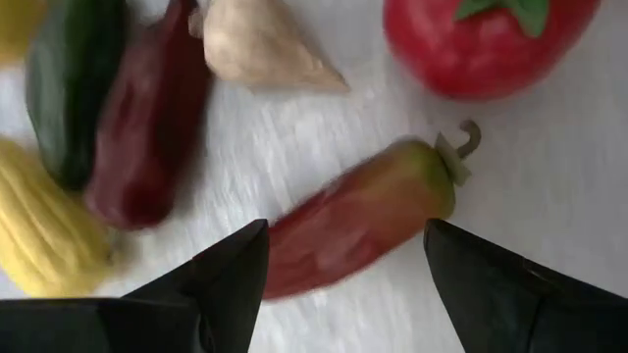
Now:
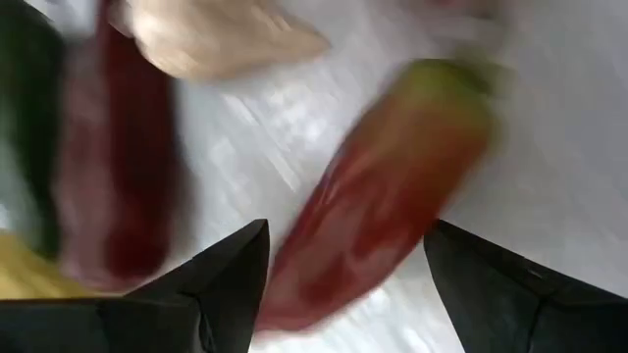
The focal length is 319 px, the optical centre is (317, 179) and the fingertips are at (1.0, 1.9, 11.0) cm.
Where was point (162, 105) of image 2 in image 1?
[200, 94]
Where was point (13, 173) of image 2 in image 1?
[58, 105]
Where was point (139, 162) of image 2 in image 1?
[171, 135]
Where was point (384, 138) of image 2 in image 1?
[374, 186]
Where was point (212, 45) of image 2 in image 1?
[262, 67]
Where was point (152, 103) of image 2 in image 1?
[193, 91]
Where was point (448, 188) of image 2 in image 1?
[405, 237]
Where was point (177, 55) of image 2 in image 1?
[231, 66]
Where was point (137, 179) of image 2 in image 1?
[165, 148]
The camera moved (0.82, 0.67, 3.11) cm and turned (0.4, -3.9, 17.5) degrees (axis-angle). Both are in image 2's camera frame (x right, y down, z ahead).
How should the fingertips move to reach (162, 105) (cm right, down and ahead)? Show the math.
Match in image 1: (200, 94)
Lens distortion: small
Corrected for the turn = (200, 94) rotated by (-0.4, 3.9, -17.5) degrees = (205, 133)
Disparity in x = 205 - 162 = 43 px
Pixels from centre = 205 - 317 = -112 px
Depth = (focal length · move right - pixels from centre · move ahead) / disparity = (319 · 0.82 - (-112) · 3.11) / 43 = (261.58 - (-348.32)) / 43 = 609.9 / 43 = 14.2 cm
Right of the camera = (x - centre x) · depth / focal length = (162 - 317) · 14.2 / 319 = -6.9 cm
Down from the camera = (y - centre y) · depth / focal length = (105 - 179) · 14.2 / 319 = -3.3 cm
From the fingertips = (right, down, depth) - fingertips = (-6.9, -3.3, 14.2) - (1.0, 1.9, 11.0) = (-7.9, -5.2, 3.2) cm
Between the fingers? no
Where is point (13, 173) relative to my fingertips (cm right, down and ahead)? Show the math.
Match in image 1: (58, 105)
Lens distortion: small
Corrected for the turn = (58, 105) rotated by (-0.4, 3.9, -17.5) degrees = (83, 185)
Disparity in x = 83 - 13 = 70 px
Pixels from centre = 83 - 317 = -234 px
Depth = (focal length · move right - pixels from centre · move ahead) / disparity = (319 · 0.82 - (-234) · 3.11) / 70 = (261.58 - (-727.74)) / 70 = 989.32 / 70 = 14.1 cm
Right of the camera ≈ -13.6 cm
Down from the camera ≈ -0.3 cm
From the fingertips = (right, down, depth) - fingertips = (-13.6, -0.3, 14.1) - (1.0, 1.9, 11.0) = (-14.6, -2.2, 3.1) cm
Between the fingers? no
